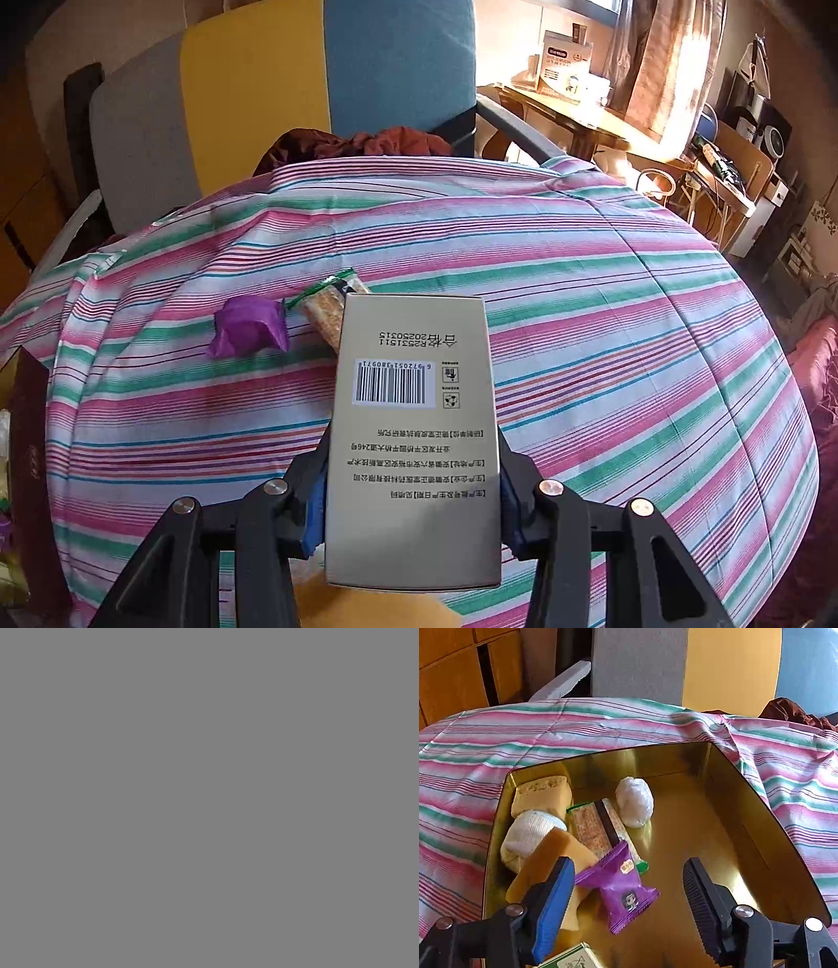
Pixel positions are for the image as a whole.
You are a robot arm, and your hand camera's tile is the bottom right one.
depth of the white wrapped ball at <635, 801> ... 277mm
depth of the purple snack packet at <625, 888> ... 192mm
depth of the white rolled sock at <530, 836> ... 227mm
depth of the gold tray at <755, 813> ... 253mm
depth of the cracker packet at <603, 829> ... 259mm
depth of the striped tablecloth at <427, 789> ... 343mm
